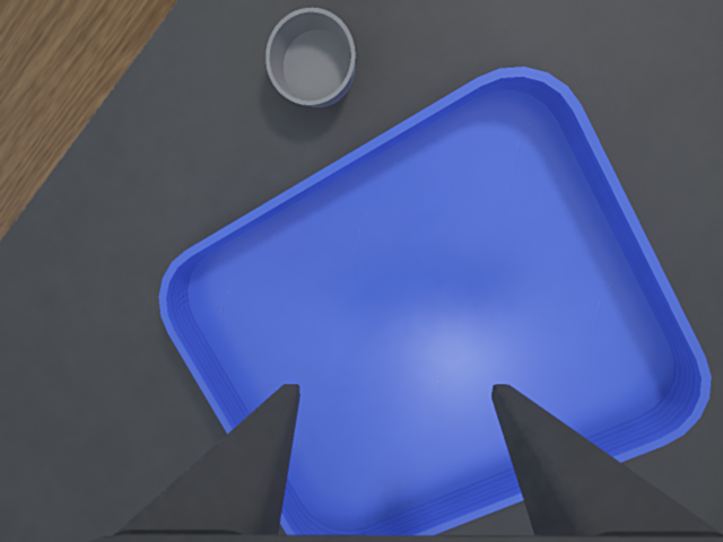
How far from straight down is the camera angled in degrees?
11 degrees

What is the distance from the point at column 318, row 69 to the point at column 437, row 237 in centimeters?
10 centimeters

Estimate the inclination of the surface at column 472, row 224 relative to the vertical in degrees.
90 degrees

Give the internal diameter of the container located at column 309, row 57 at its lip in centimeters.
4 centimeters

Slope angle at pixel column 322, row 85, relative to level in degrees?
0 degrees

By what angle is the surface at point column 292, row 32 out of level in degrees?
80 degrees

